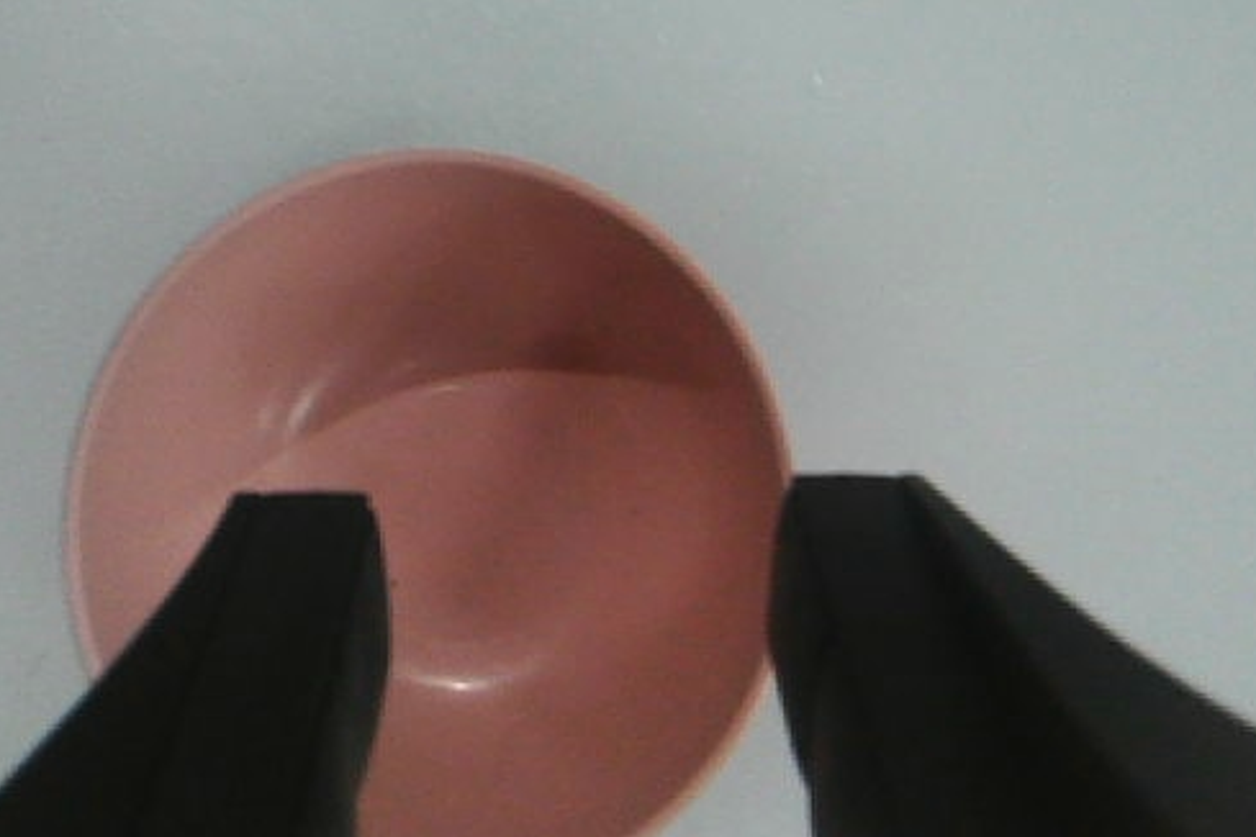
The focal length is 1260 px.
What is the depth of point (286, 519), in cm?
10.1
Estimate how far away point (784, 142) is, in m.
0.304
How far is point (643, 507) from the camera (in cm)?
26.5
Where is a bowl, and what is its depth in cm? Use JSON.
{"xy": [461, 340], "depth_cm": 28.1}
